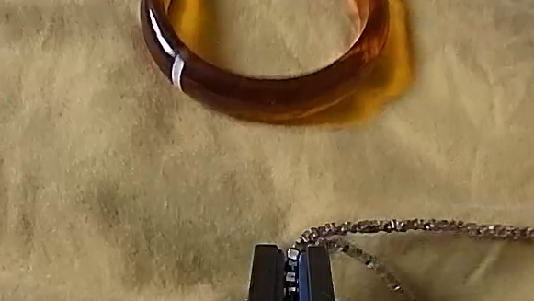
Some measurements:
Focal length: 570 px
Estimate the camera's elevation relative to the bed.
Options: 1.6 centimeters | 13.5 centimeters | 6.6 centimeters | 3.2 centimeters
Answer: 13.5 centimeters
